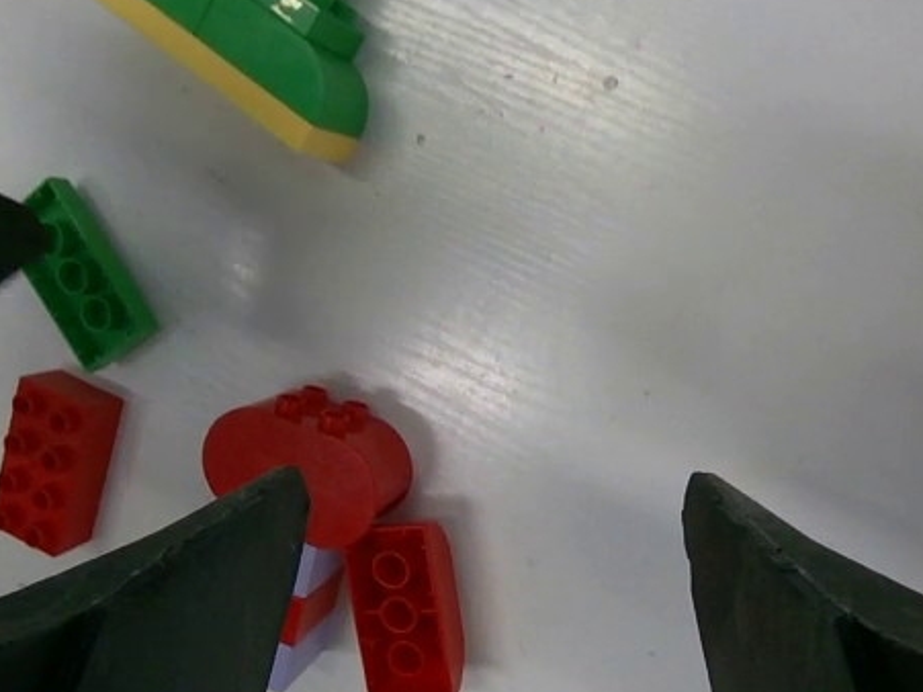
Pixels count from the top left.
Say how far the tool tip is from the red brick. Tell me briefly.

About 13.7 centimeters.

